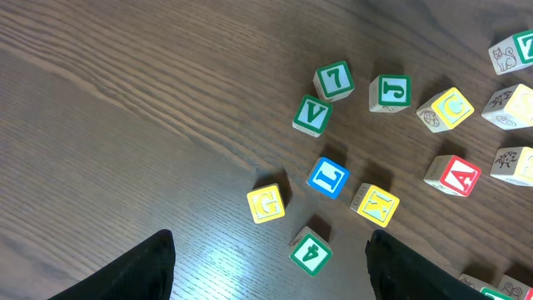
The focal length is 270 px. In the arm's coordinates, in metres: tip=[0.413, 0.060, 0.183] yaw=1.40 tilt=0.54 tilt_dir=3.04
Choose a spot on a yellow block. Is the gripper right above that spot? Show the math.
Yellow block: pixel (265, 201)
Spot straight below the gripper: (273, 200)
Offset right in the picture ~ -0.008 m
Offset up in the picture ~ -0.001 m
Picture right, in the arm's axes = (cos(yaw), sin(yaw)) = (cos(1.40), sin(1.40)) = (0.170, 0.985)
Picture up, in the arm's axes = (-sin(yaw), cos(yaw)) = (-0.985, 0.170)
Move = offset right * picture right + offset up * picture up = -0.008 * (0.170, 0.985) + (-0.001) * (-0.985, 0.170) = (0.000, -0.008) m
Goal = tip + move = (0.413, 0.060) + (0.000, -0.008) = (0.413, 0.052) m
Length of the move = sqrt(0.000**2 + (-0.008)**2) = 0.008 m
Lined up (within 0.02 m)? 0.008 < 0.02, so yes
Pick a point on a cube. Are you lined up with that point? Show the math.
Cube: pixel (446, 109)
Spot straight below the gripper: (273, 200)
Offset right in the picture ~ 0.161 m
Offset up in the picture ~ 0.087 m
Picture right, in the arm's axes = (cos(yaw), sin(yaw)) = (cos(1.40), sin(1.40)) = (0.170, 0.985)
Picture up, in the arm's axes = (-sin(yaw), cos(yaw)) = (-0.985, 0.170)
Move = offset right * picture right + offset up * picture up = 0.161 * (0.170, 0.985) + 0.087 * (-0.985, 0.170) = (-0.058, 0.173) m
Goal = tip + move = (0.413, 0.060) + (-0.058, 0.173) = (0.355, 0.233) m
Length of the move = sqrt((-0.058)**2 + 0.173**2) = 0.182 m
Lined up (within 0.02 m)? 0.182 >= 0.02, so no
